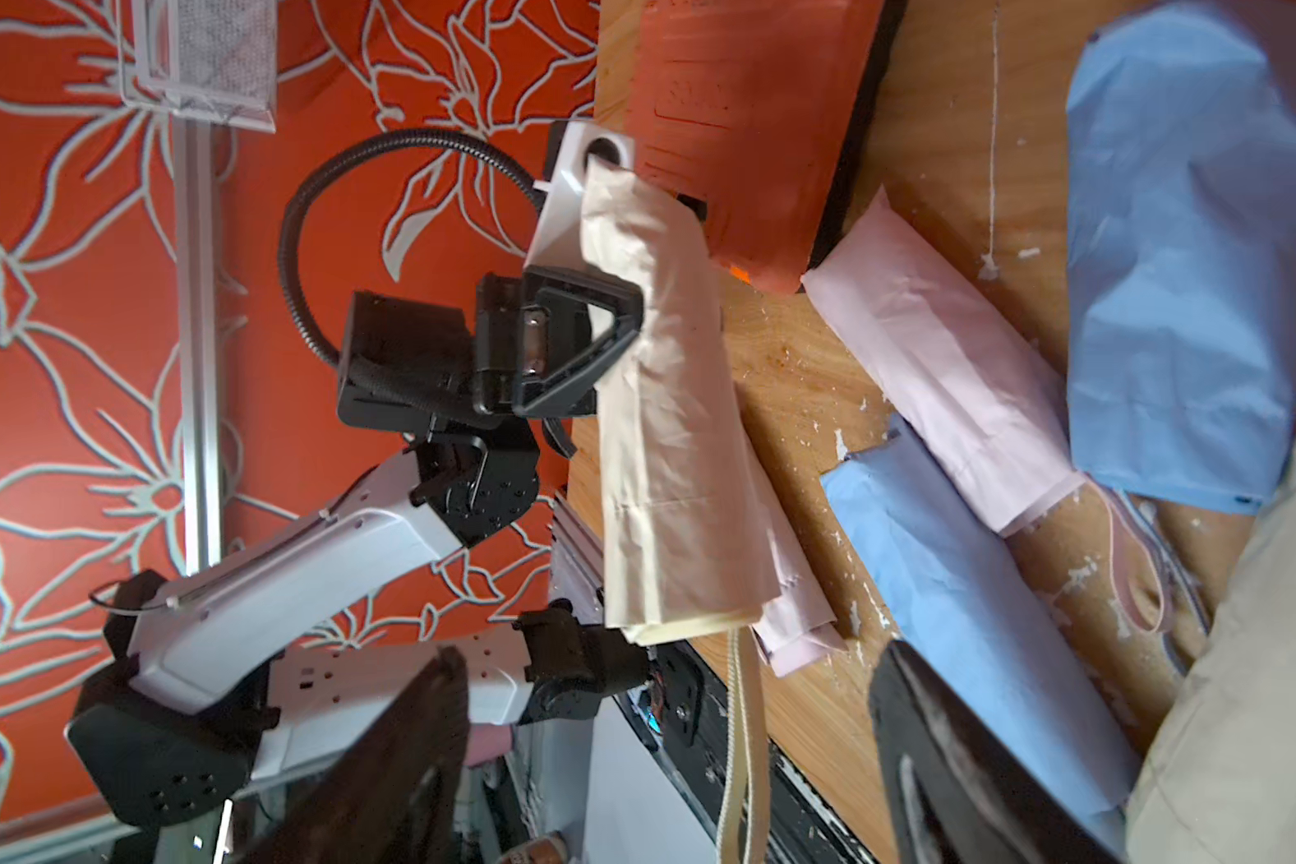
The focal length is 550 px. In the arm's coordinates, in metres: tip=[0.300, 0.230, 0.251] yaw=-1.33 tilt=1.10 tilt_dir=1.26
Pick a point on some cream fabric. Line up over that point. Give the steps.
Cream fabric: at (689, 567)
Going straight down, the gripper lands at: (1205, 509)
Error right in the image: about -0.075 m
Error up in the image: about -0.012 m
Image right, in the arm's axes = (cos(yaw), sin(yaw)) = (cos(-1.33), sin(-1.33)) = (0.238, -0.971)
Image up, in the arm's axes = (-sin(yaw), cos(yaw)) = (0.971, 0.238)
Move = error right * image right + error up * image up = -0.075 * (0.238, -0.971) + (-0.012) * (0.971, 0.238) = (-0.030, 0.070) m
New position = tip + move = (0.300, 0.230) + (-0.030, 0.070) = (0.270, 0.300) m
Length of the move = sqrt((-0.030)^2 + 0.070^2) = 0.076 m
Lined up before moving (within 0.02 m)? 0.076 >= 0.02, so no
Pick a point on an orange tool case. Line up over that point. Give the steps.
Orange tool case: at (767, 39)
Going straight down, the gripper lands at: (1205, 509)
Error right in the image: about -0.196 m
Error up in the image: about 0.254 m
Image right, in the arm's axes = (cos(yaw), sin(yaw)) = (cos(-1.33), sin(-1.33)) = (0.238, -0.971)
Image up, in the arm's axes = (-sin(yaw), cos(yaw)) = (0.971, 0.238)
Move = error right * image right + error up * image up = -0.196 * (0.238, -0.971) + 0.254 * (0.971, 0.238) = (0.200, 0.251) m
New position = tip + move = (0.300, 0.230) + (0.200, 0.251) = (0.500, 0.481) m
Length of the move = sqrt(0.200^2 + 0.251^2) = 0.321 m
Lined up before moving (within 0.02 m)? 0.321 >= 0.02, so no
